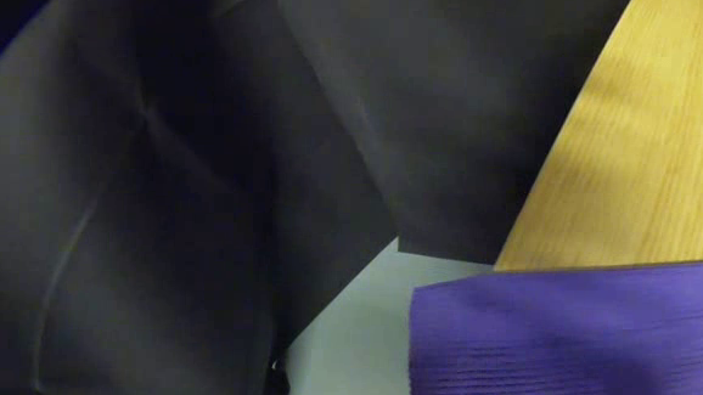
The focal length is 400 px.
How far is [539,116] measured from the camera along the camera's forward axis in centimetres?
45.4

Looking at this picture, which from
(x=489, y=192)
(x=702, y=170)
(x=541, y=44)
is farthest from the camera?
(x=489, y=192)

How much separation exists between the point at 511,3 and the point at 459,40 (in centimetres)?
8.2

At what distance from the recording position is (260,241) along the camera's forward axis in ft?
1.64

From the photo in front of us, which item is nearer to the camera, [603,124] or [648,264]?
[648,264]

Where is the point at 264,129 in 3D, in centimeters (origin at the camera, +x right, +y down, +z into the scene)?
(-11.4, -9.9, 48.3)

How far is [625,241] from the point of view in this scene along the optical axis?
0.401 ft

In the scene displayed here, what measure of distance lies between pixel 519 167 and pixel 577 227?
0.41 meters

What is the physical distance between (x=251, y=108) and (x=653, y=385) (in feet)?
1.59

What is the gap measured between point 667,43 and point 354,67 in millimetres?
356

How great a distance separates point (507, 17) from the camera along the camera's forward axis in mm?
399

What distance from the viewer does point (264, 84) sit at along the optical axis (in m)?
0.46

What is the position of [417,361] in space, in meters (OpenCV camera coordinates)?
(0.021, 0.066, 0.127)

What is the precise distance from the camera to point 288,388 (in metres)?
0.67

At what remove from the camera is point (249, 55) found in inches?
17.19

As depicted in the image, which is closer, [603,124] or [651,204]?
[651,204]

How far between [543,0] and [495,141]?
0.23 m

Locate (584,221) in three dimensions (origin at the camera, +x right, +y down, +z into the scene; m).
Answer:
(0.090, 0.008, 0.132)

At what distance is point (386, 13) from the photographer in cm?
42.8

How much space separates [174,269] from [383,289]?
0.45 m

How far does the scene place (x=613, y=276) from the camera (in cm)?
11.6

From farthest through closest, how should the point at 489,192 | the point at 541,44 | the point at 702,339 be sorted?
the point at 489,192, the point at 541,44, the point at 702,339

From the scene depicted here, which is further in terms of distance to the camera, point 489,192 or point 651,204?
point 489,192
